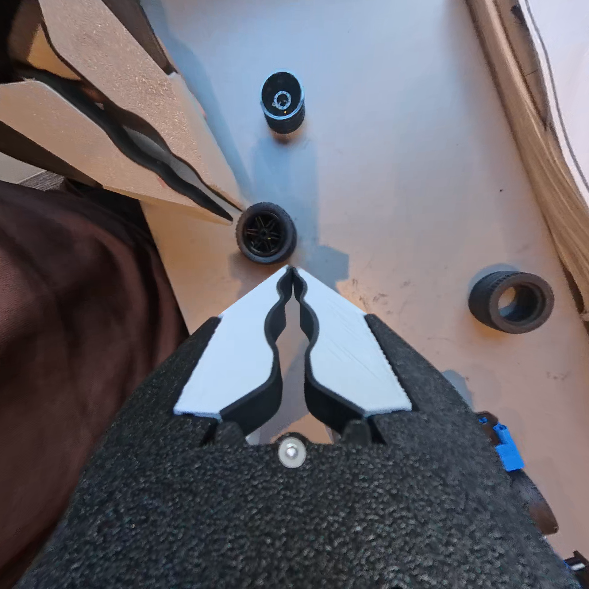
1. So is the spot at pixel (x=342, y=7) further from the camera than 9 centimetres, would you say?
yep
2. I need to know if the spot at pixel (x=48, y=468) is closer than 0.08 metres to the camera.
nope
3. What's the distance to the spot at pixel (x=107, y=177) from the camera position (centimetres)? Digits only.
11.8
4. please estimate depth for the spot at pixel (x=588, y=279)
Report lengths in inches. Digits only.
6.6
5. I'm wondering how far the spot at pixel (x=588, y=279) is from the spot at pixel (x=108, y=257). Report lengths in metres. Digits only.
0.373
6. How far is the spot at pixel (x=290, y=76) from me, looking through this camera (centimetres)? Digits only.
16.4
